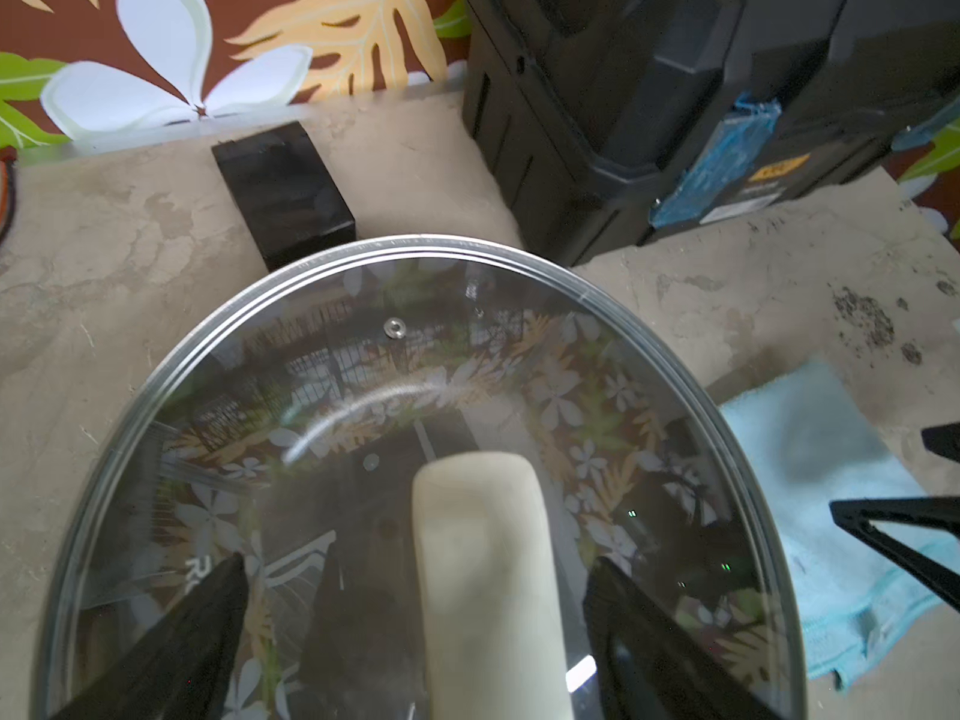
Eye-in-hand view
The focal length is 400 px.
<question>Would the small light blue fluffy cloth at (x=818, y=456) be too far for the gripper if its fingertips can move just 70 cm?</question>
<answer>No</answer>
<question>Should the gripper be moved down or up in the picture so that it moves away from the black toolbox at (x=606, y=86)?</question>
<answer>Down</answer>
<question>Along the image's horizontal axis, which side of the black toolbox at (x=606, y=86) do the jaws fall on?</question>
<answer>Left</answer>
